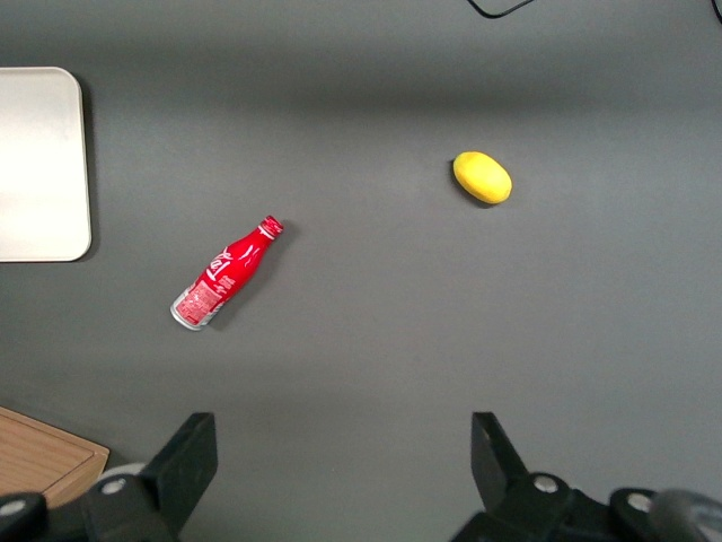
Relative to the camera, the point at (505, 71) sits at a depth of 57.5 centimetres.
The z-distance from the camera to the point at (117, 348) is 60.8 centimetres.
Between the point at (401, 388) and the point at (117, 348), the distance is 38.8 centimetres.
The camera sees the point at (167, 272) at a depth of 59.8 centimetres.
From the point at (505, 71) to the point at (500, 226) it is 19.7 centimetres.
